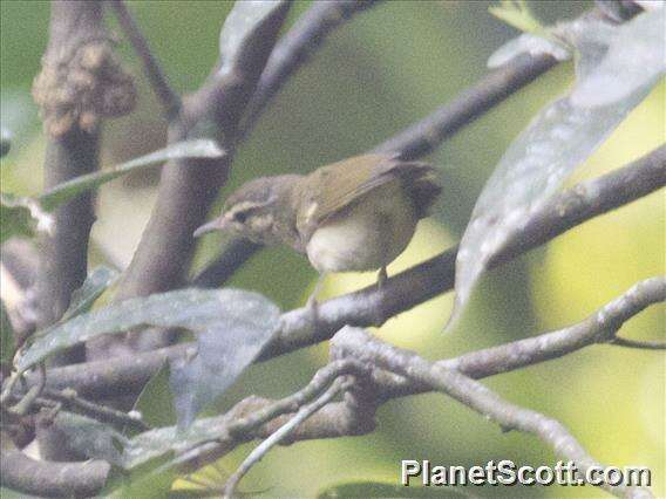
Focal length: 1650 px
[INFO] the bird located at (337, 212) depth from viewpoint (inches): 24.2
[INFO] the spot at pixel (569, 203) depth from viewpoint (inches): 19.2
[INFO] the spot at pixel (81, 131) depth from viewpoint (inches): 21.7
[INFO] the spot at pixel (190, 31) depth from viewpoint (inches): 25.9
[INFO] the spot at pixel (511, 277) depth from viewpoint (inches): 24.9
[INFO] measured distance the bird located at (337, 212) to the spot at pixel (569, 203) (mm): 145
